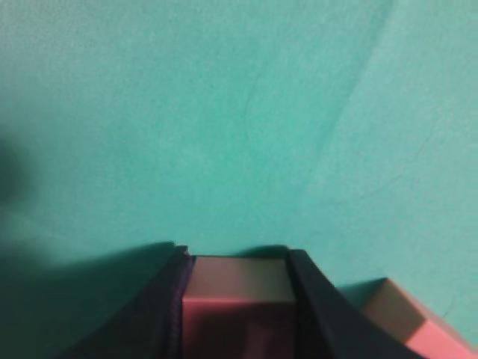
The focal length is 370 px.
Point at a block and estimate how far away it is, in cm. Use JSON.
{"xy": [237, 299], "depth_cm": 9.6}
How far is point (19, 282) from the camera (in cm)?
13.6
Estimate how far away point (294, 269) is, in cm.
10.3
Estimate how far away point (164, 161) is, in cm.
12.9
